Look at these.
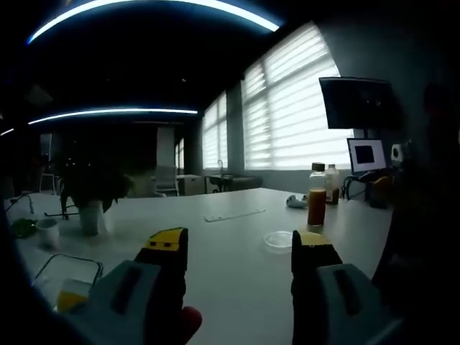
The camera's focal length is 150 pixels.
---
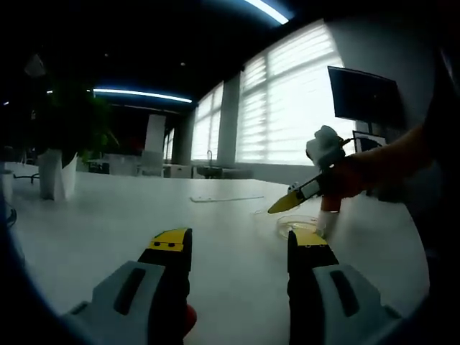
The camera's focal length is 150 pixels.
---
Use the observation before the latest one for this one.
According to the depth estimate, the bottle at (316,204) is 0.48 m from the camera.
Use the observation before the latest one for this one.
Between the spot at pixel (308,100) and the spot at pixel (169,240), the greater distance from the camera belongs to the spot at pixel (308,100).
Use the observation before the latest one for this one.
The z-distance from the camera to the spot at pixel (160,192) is 2.79 m.
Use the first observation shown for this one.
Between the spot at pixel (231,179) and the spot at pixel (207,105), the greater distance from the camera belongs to the spot at pixel (207,105).
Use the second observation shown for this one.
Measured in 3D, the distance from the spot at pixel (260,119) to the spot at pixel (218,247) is 2.00 m.
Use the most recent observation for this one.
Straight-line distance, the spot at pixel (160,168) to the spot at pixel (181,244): 2.82 m.
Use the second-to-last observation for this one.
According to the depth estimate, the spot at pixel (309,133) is 1.47 m from the camera.
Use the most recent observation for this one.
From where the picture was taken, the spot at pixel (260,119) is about 2.01 m away.
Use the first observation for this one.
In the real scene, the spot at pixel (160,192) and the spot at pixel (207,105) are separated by 2.65 m, point to point.
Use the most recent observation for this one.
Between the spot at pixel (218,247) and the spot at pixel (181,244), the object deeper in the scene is the spot at pixel (218,247).
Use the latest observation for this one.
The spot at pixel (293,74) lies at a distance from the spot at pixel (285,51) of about 0.49 m.
